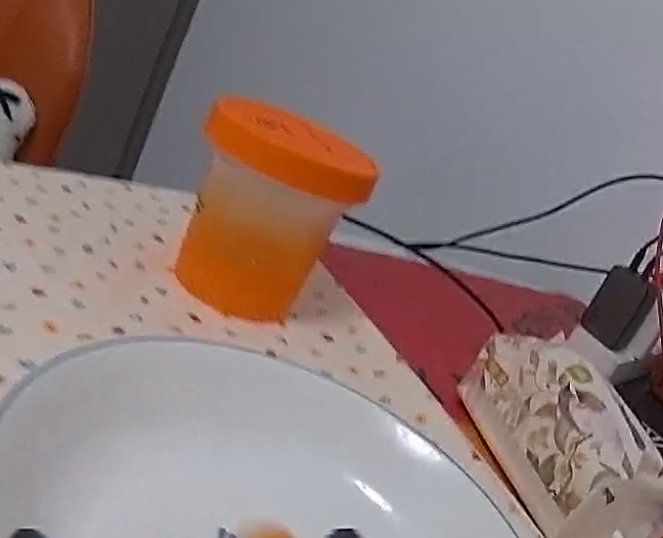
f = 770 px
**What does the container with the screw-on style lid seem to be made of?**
It seems to be made of plastic.

**Taking depth into account, what's the distance between the tissue pack located at (566, 445) and the orange-lidded tub located at (269, 220), in m? No need to be exact.**
Approximately 0.20 m

**Which one's nearer, the orange-lidded tub located at (269, 220) or pixel (183, 27)?**
The orange-lidded tub located at (269, 220)

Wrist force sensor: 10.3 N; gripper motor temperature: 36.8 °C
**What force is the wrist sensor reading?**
The wrist force sensor reads 10.3 N.

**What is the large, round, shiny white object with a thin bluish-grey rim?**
It looks like a plate or shallow dish.

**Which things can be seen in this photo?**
Lidded tub, white dish, spotted tabletop, floral-patterned packet, black cables, dark plug or adapter, orange chair

